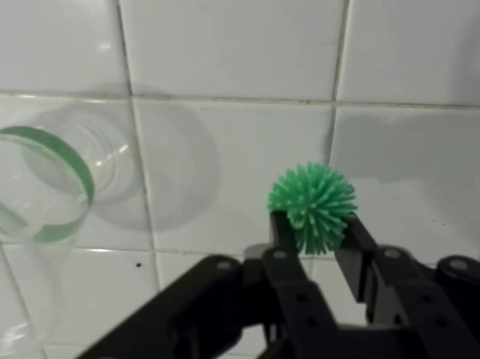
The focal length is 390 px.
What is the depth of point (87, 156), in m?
0.24
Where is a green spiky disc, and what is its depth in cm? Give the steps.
Location: (313, 193)
Endpoints: (288, 170), (342, 239)
Size in pixels = sqrt((342 - 288)^2 + (239 - 170)^2) = 88 px
Real size: about 4.0 cm
Distance from the camera = focal length * real size / size in pixels = 390 * 4.0 / 88 = 17.7 cm
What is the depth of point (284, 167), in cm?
23.8
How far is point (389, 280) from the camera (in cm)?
11.2
